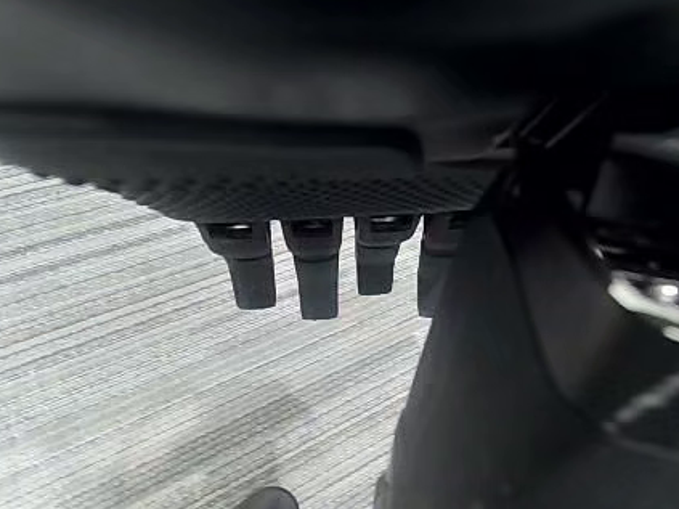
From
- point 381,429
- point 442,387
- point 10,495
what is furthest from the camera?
point 381,429

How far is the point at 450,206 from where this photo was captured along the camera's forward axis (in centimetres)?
8.7

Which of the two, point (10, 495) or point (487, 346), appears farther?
point (10, 495)

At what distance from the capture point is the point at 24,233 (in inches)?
21.72

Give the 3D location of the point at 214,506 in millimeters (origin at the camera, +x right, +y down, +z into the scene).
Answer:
(-129, 260, 502)

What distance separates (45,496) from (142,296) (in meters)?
0.21

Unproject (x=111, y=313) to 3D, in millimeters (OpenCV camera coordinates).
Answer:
(-251, 66, 544)

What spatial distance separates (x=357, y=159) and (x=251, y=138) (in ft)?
0.05

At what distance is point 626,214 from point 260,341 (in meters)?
0.54

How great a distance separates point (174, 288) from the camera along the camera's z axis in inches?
22.50

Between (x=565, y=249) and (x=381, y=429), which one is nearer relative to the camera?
(x=565, y=249)

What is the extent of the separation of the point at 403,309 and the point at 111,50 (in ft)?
1.99

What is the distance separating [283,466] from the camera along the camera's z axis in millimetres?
533

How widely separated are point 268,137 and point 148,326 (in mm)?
539

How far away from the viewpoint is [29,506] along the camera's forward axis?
0.47 m

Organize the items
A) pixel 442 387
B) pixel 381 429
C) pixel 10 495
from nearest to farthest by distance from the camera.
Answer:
pixel 442 387
pixel 10 495
pixel 381 429

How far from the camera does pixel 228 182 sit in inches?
3.02

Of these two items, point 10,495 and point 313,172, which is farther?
point 10,495

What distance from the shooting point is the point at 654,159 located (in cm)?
5.7

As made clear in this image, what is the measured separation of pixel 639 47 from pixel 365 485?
22.50 inches

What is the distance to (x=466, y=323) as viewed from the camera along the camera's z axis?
0.07 m

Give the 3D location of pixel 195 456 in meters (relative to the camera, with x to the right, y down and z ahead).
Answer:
(-0.152, 0.213, 0.514)

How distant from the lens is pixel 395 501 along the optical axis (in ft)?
0.25
